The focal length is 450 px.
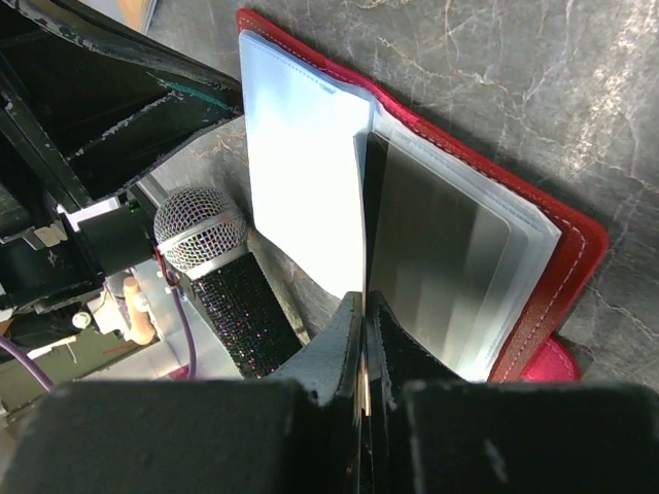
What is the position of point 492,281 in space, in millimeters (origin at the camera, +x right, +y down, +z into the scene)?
(47, 10, 123)

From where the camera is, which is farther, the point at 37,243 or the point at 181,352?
the point at 181,352

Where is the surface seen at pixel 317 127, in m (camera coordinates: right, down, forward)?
(-0.004, -0.042, 0.157)

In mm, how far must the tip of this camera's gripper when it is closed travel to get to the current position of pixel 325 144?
56

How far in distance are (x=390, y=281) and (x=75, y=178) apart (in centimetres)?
12.0

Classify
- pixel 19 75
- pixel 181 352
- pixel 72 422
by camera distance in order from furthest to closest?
pixel 181 352 > pixel 19 75 > pixel 72 422

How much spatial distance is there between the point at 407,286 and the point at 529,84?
0.265ft

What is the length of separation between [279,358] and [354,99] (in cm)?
17.2

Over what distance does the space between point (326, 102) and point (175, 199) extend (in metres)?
0.134

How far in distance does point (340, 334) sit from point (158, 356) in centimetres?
87.2

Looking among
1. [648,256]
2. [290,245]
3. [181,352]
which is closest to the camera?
[648,256]

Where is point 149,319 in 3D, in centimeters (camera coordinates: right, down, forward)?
(-39.1, 15.9, 101.0)

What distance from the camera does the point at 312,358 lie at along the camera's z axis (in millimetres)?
89

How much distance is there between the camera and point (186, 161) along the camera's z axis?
12.86 inches

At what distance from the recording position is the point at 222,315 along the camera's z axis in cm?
26.9

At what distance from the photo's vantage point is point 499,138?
10.7 centimetres

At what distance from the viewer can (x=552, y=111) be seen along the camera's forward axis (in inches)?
3.69

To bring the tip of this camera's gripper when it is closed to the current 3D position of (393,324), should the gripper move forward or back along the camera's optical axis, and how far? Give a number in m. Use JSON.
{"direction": "back", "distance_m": 0.041}

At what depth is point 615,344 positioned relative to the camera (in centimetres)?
10.4

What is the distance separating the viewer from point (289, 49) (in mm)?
160

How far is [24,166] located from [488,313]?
6.21 inches

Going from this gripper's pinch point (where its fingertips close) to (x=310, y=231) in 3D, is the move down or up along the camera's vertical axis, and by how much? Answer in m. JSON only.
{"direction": "up", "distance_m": 0.024}

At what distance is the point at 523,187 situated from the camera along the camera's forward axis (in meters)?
0.106

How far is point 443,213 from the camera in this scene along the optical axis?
0.129 meters

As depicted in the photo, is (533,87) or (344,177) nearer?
(533,87)

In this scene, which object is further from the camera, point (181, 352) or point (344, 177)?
point (181, 352)

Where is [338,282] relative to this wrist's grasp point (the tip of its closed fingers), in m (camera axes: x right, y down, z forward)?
(-0.008, -0.003, 0.038)
